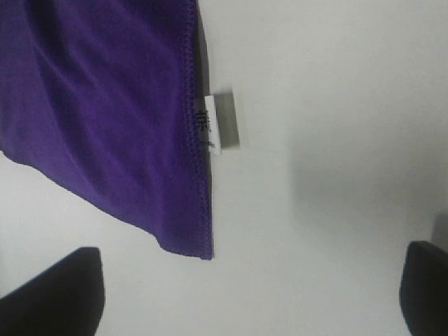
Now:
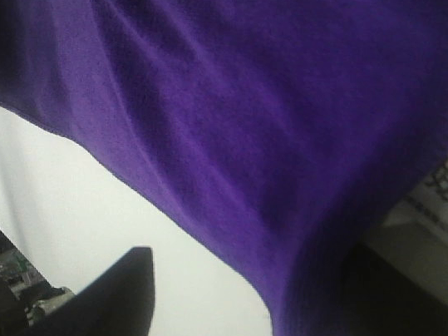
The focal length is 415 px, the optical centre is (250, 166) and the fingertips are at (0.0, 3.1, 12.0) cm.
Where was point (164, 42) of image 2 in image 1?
[76, 78]
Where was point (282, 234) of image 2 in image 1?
[145, 183]
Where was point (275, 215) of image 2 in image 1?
[140, 172]
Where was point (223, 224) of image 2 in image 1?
[117, 191]
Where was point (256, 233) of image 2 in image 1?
[133, 189]
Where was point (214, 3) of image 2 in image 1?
[100, 52]
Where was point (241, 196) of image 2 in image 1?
[123, 166]
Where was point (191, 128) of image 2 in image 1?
[96, 131]
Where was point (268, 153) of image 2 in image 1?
[131, 133]
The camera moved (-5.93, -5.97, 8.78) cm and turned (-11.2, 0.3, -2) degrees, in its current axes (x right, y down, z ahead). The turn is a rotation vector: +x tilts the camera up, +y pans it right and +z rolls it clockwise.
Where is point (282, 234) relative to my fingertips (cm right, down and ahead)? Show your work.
Match in image 1: (145, 183)
Lens distortion: small
Corrected for the turn = (145, 183) rotated by (11.2, -0.3, 2) degrees = (142, 98)
Disparity in x = 142 − 282 = -140 px
Pixels from centre = 142 − 250 = -108 px
Depth = (focal length × move right − pixels from centre × move ahead) ÷ disparity = (415 × (-5.93) − (-108) × 8.78) ÷ (-140) = (-2460.95 − (-948.24)) ÷ (-140) = -1512.71 ÷ (-140) = 10.8 cm
Right of the camera = (x − centre x) × depth ÷ focal length = (282 − 250) × 10.8 ÷ 415 = 0.8 cm
Down from the camera = (y − centre y) × depth ÷ focal length = (234 − 166) × 10.8 ÷ 415 = 1.8 cm
Offset = (right, down, depth) − fingertips = (0.8, 1.8, 10.8) − (0.0, 3.1, 12.0) = (0.8, -1.3, -1.2) cm
Is that point where the fingertips would close? maybe
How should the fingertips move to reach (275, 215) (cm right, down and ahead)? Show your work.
Match in image 1: (140, 172)
Lens distortion: small
Corrected for the turn = (140, 172) rotated by (11.2, -0.3, 2) degrees = (137, 86)
Disparity in x = 137 − 275 = -138 px
Pixels from centre = 137 − 250 = -113 px
Depth = (focal length × move right − pixels from centre × move ahead) ÷ disparity = (415 × (-5.93) − (-113) × 8.78) ÷ (-138) = (-2460.95 − (-992.14)) ÷ (-138) = -1468.81 ÷ (-138) = 10.6 cm
Right of the camera = (x − centre x) × depth ÷ focal length = (275 − 250) × 10.6 ÷ 415 = 0.6 cm
Down from the camera = (y − centre y) × depth ÷ focal length = (215 − 166) × 10.6 ÷ 415 = 1.3 cm
Offset = (right, down, depth) − fingertips = (0.6, 1.3, 10.6) − (0.0, 3.1, 12.0) = (0.6, -1.8, -1.4) cm
Is that point where the fingertips would close? no
